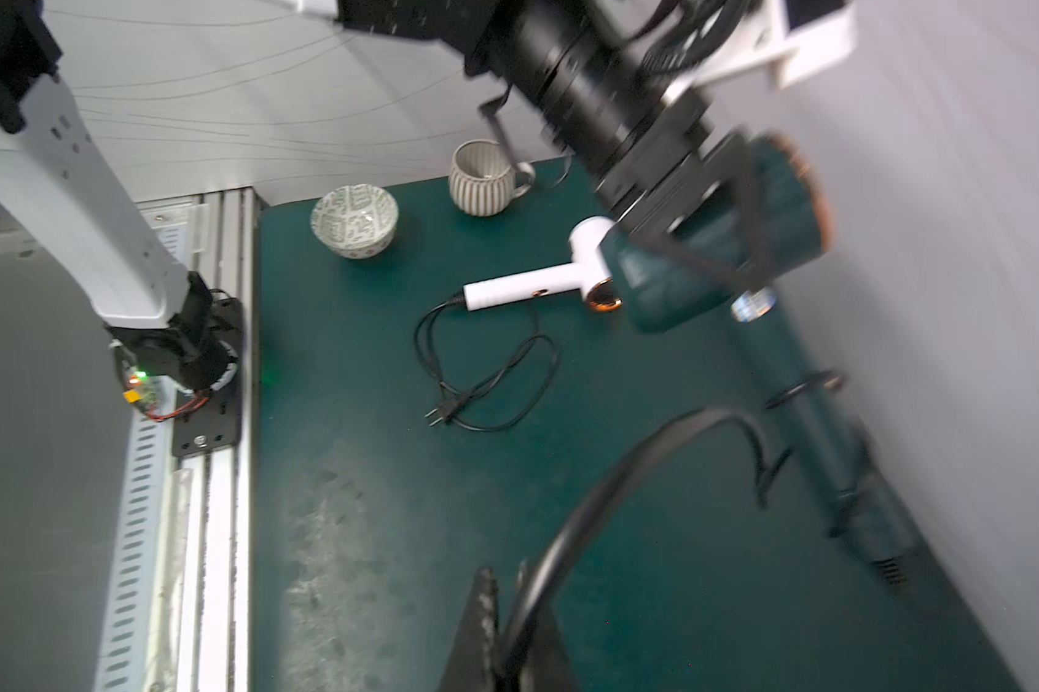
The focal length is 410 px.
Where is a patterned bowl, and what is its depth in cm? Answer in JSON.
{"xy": [356, 212], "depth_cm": 63.3}
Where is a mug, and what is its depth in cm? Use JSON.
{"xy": [483, 176], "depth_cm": 67.1}
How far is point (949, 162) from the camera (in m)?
0.413
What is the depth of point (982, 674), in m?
0.423
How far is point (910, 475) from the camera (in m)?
0.501
